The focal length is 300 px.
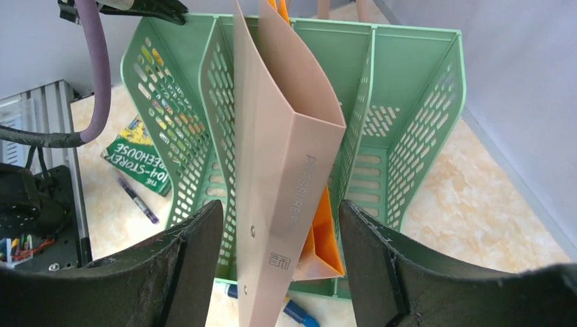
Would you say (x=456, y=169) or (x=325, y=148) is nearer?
(x=325, y=148)

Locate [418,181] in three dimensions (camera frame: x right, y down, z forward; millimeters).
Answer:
(152, 19, 344)

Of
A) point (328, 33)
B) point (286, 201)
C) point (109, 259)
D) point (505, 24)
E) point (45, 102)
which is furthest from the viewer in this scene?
point (45, 102)

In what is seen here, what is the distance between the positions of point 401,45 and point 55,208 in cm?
56.6

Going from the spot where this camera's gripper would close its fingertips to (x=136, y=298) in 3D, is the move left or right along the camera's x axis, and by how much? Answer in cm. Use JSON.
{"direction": "left", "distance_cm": 2.8}

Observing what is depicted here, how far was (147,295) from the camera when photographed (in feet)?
0.218

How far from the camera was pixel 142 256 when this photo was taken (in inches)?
3.06

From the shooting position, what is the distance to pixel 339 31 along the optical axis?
30.2cm

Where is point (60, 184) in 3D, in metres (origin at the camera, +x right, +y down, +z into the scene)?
(-0.414, 0.035, 0.528)

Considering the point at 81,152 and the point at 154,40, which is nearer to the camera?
the point at 154,40

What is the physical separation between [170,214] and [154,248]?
36.9cm

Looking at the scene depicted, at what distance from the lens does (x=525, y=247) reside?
1.503 feet

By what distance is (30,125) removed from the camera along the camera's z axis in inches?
23.07

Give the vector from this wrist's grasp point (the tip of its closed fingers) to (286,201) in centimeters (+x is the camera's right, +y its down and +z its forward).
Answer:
(0.3, -0.2, 0.7)

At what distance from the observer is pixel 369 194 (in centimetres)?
49.9

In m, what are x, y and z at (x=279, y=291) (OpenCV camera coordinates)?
(-0.006, 0.089, 0.208)

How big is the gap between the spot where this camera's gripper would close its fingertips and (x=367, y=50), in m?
0.229

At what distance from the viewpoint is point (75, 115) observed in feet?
1.952

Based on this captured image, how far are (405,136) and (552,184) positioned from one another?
27.1 cm

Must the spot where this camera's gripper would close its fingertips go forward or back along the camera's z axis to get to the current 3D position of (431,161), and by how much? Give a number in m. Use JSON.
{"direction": "forward", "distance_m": 0.162}

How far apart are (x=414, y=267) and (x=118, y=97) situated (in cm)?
68.3

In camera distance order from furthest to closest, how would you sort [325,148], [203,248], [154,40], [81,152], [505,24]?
1. [81,152]
2. [505,24]
3. [154,40]
4. [325,148]
5. [203,248]

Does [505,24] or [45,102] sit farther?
[45,102]

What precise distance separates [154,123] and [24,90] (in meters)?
0.498

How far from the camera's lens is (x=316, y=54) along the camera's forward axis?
0.338 m

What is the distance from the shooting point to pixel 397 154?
45.5 cm

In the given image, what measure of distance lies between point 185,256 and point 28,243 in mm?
580
